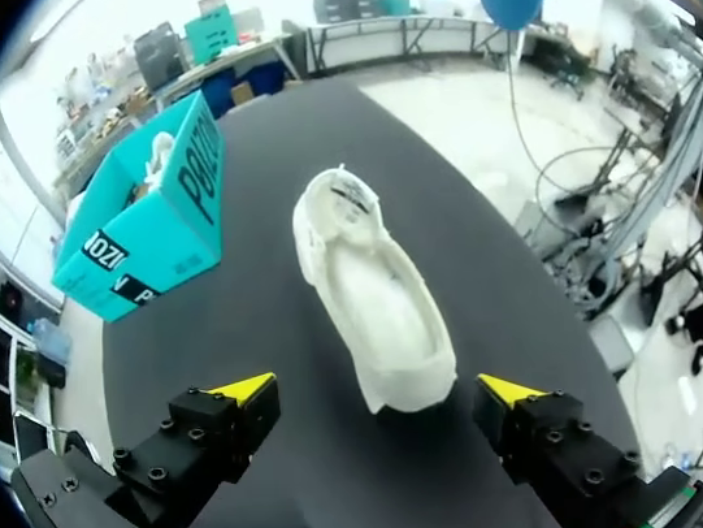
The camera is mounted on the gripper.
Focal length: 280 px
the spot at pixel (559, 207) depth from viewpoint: 83.4 cm.
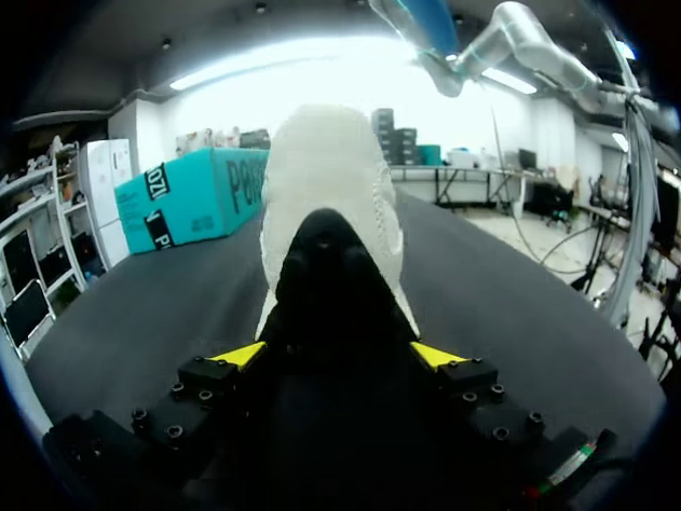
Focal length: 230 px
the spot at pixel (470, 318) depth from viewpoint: 13.3 cm.
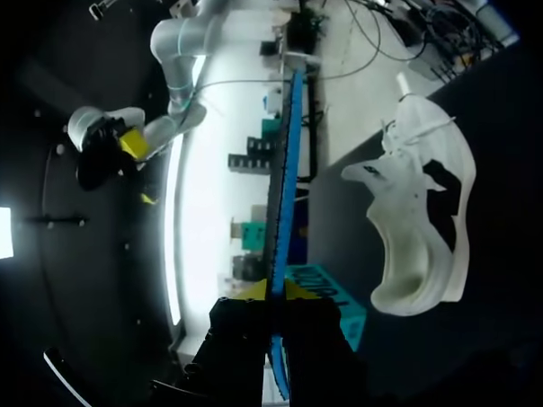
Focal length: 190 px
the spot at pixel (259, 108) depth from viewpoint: 321.1 cm.
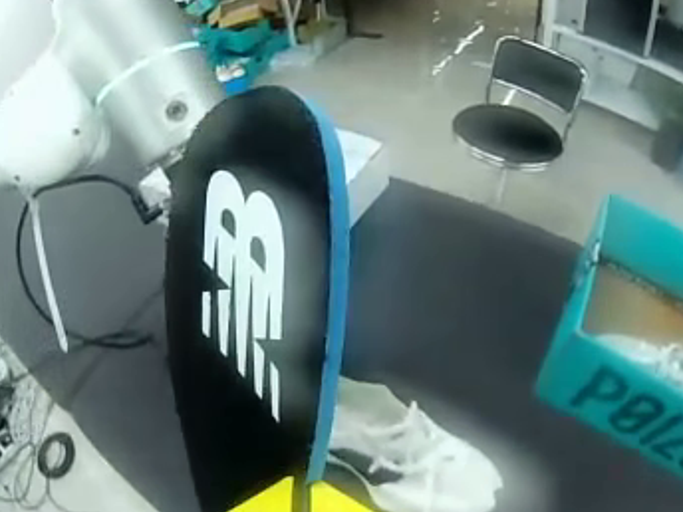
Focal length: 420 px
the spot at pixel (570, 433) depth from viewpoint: 45.9 cm.
